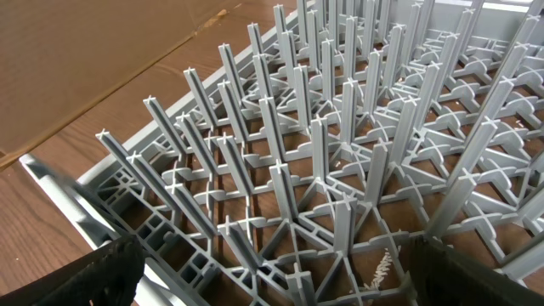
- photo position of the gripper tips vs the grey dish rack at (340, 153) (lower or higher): lower
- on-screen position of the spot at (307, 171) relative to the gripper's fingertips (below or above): above
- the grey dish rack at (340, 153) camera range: 0.289 metres
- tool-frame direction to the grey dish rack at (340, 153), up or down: down
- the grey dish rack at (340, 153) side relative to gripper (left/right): right
